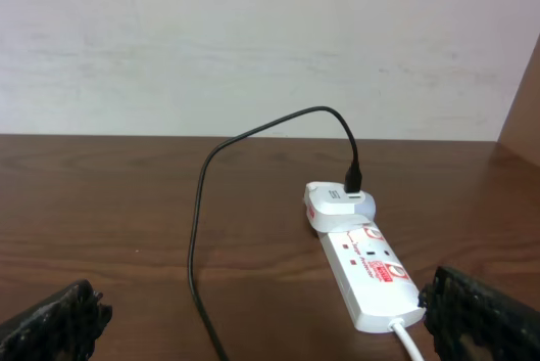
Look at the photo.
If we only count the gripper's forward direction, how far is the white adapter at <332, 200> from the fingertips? 233mm
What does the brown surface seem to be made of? Wood or wood laminate
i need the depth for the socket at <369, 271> 302mm
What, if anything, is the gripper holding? The gripper is not holding anything.
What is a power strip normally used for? Powering several electrical devices
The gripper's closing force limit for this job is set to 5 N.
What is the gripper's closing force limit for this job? The closing force limit is 5 N.
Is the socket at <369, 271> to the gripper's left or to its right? Right
